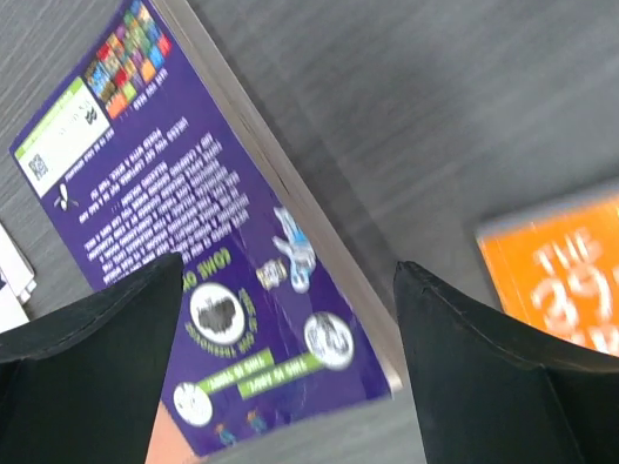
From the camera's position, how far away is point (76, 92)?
212 mm

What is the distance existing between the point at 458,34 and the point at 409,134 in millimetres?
41

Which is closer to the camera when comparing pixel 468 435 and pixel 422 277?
pixel 468 435

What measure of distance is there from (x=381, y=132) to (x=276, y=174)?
0.047 m

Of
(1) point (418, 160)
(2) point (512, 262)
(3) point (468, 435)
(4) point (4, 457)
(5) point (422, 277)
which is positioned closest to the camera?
(4) point (4, 457)

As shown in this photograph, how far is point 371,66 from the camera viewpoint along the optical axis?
0.607ft

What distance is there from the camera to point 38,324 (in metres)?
0.087

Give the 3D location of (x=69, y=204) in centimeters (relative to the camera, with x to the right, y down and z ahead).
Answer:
(-12.3, -1.4, 23.1)

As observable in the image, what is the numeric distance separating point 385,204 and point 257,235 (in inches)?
2.20

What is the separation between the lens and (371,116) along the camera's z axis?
0.623 feet

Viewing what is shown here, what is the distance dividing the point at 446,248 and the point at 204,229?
10.4cm

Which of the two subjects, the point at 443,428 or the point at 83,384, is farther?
the point at 443,428

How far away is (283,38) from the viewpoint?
194 mm

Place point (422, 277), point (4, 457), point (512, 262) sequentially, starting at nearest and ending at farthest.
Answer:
point (4, 457) → point (422, 277) → point (512, 262)

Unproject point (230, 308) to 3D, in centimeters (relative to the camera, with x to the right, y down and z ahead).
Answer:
(-3.6, 3.4, 20.8)

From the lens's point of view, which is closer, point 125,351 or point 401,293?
point 125,351

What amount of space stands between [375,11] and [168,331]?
0.467ft

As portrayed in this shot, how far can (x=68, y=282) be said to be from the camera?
0.274 metres

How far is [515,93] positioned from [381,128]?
5.1 centimetres

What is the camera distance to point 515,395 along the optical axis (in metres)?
0.070

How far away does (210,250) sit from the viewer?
204 millimetres

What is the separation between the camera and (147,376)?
11.5cm

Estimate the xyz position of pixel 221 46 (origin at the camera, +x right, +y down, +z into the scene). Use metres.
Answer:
(-0.040, -0.085, 0.205)
